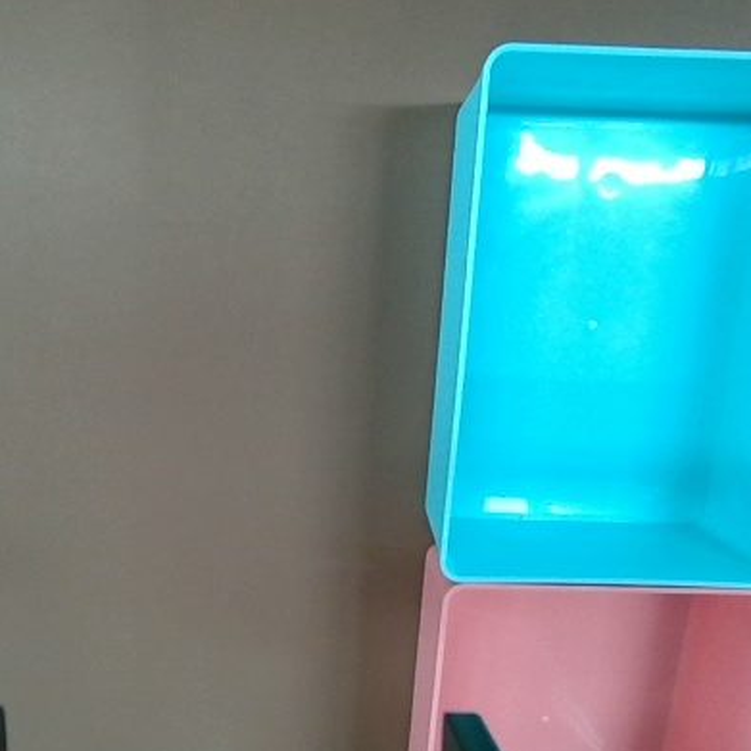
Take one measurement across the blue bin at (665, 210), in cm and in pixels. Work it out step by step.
Real size ≈ 32.1 cm
Edges: (637, 583), (679, 51)
Size in pixels = √((679 - 637)² + (583 - 51)²) = 534 px
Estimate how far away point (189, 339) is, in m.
0.54
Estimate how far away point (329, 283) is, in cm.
53.2
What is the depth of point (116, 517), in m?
0.58
